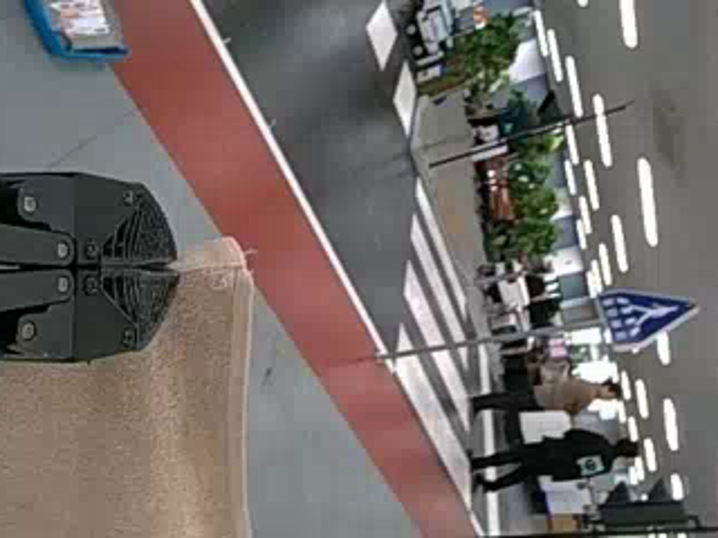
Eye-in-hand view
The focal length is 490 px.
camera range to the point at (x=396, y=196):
533.6 cm
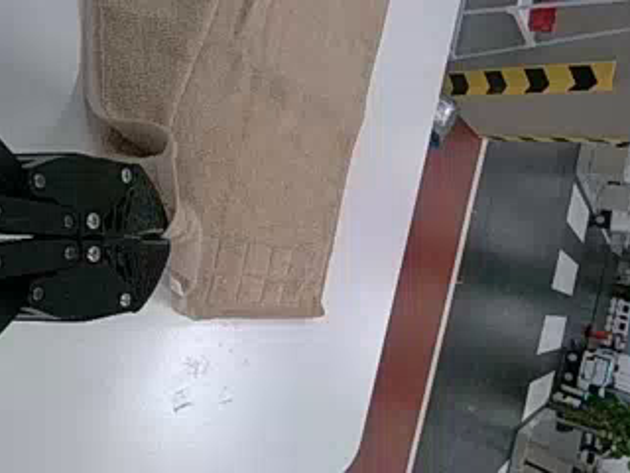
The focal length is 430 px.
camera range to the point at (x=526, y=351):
540.5 cm
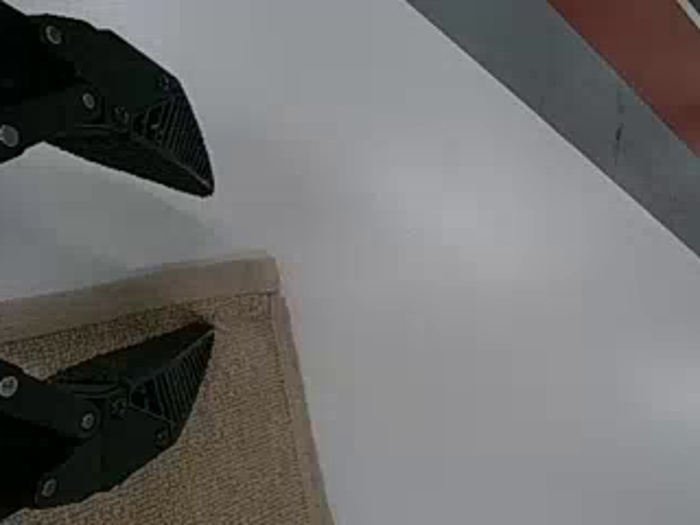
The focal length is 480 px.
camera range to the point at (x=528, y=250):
30.9 cm
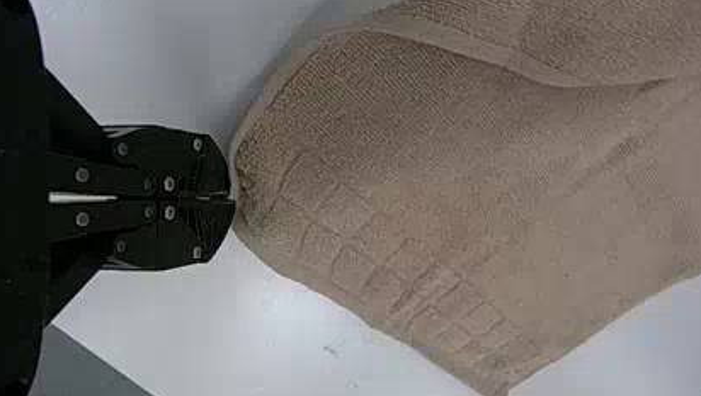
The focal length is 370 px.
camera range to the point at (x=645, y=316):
33.0 cm
